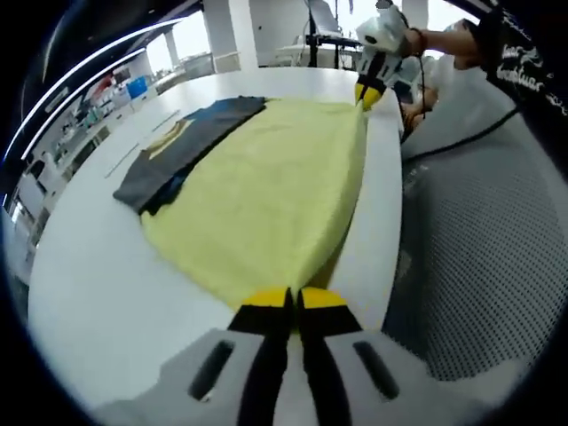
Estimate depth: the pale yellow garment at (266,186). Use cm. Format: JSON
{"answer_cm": 20.1}
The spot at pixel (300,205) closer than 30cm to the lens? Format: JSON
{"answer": true}
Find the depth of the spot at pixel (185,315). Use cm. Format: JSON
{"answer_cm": 12.3}
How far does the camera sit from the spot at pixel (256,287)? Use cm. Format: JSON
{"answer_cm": 13.1}
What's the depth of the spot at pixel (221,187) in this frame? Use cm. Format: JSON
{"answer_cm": 20.7}
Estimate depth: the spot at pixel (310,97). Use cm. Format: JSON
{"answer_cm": 35.9}
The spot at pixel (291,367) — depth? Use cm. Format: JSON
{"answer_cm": 9.8}
